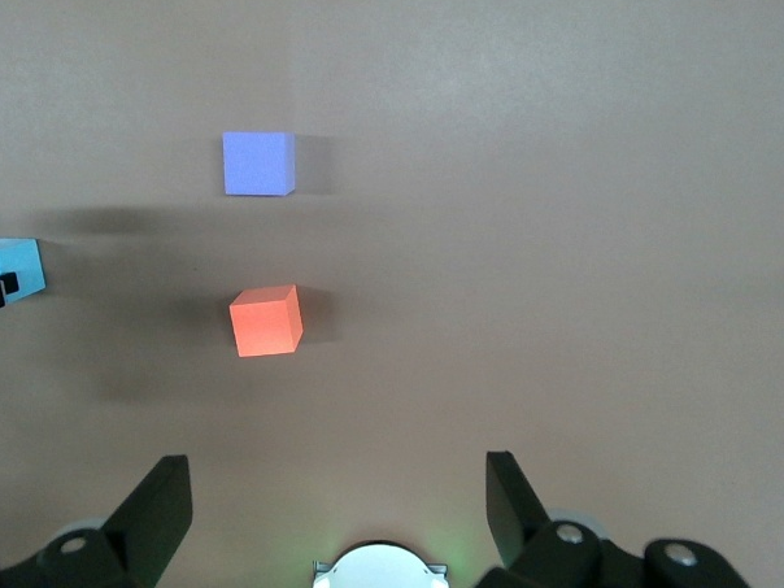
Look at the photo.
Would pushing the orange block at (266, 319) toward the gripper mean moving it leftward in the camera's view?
No.
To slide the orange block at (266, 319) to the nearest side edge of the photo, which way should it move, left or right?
Left.
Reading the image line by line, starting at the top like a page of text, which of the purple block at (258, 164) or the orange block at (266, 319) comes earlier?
The purple block.
